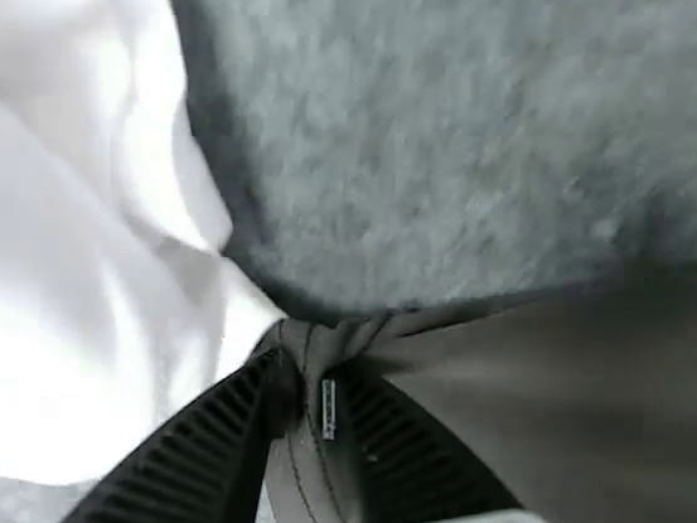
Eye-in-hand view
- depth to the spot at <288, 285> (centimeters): 14
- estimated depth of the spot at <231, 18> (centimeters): 12
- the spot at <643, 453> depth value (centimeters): 14
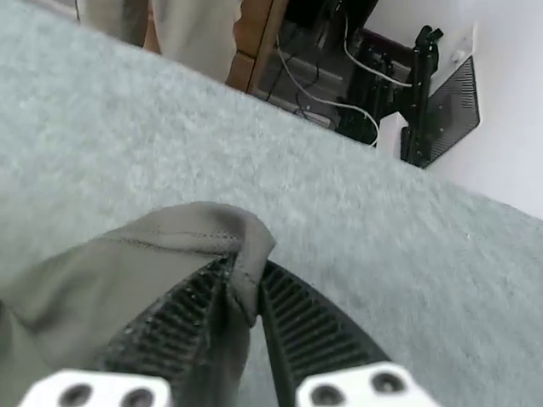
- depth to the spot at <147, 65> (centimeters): 37
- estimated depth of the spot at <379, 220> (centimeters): 35
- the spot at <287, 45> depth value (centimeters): 125
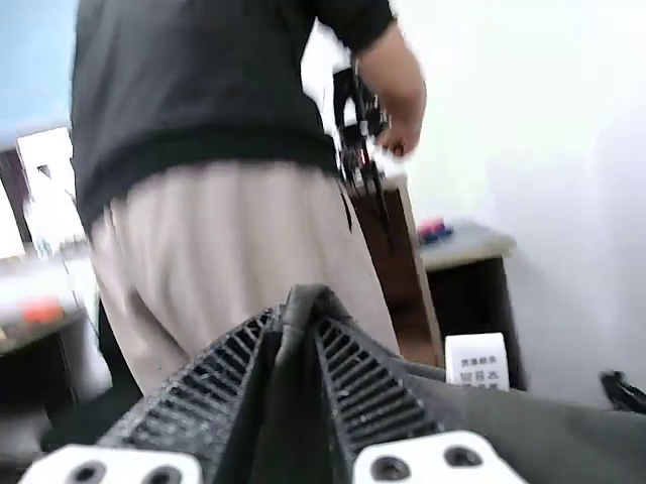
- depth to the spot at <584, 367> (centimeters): 106
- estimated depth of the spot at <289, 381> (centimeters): 12
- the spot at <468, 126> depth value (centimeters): 121
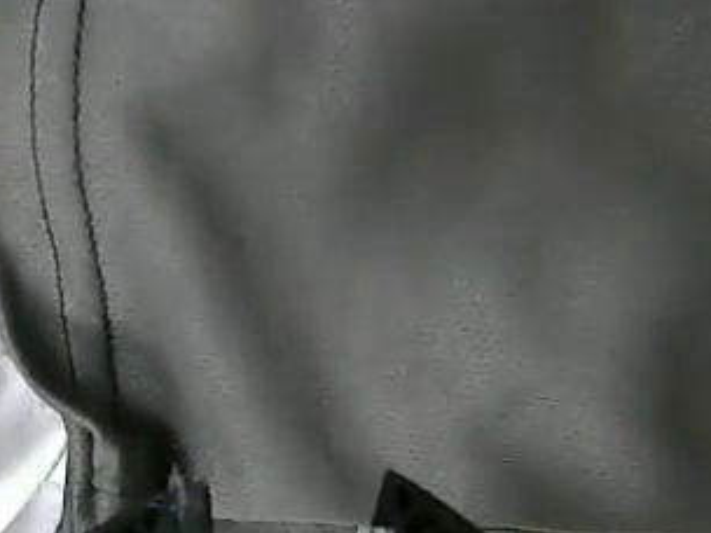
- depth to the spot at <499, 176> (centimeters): 18
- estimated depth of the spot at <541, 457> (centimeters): 19
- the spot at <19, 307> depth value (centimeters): 17
